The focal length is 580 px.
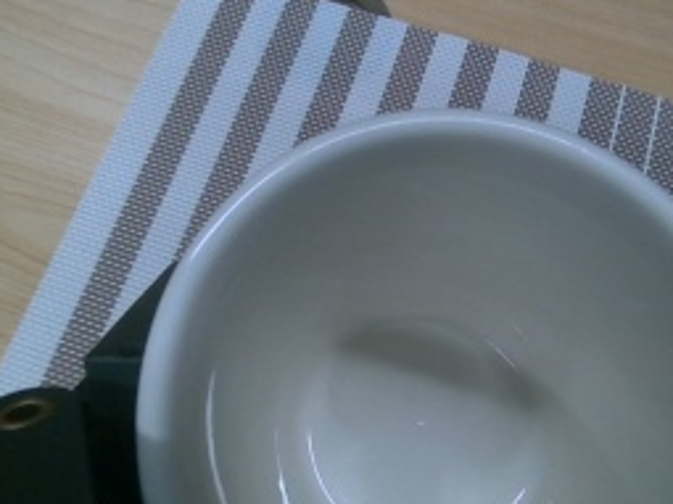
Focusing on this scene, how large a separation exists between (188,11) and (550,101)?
0.137m

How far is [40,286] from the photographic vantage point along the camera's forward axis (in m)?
0.192

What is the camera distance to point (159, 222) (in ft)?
0.640

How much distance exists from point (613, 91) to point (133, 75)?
0.173 metres

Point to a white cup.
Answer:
[465,349]

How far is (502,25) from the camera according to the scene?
0.685ft

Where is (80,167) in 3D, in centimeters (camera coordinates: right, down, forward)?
(-8.7, -2.9, 20.2)

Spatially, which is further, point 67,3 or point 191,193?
point 67,3

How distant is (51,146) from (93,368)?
15.8cm

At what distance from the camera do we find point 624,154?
0.631ft

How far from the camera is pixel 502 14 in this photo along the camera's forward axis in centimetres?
21.0

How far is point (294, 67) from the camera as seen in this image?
208mm

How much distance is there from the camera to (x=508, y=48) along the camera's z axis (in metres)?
0.206

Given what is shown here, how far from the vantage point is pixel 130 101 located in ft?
0.680

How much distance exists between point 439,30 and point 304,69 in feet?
0.172

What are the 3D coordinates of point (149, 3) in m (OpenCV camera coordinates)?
(-0.070, -0.093, 0.218)

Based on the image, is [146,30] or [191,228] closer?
[191,228]
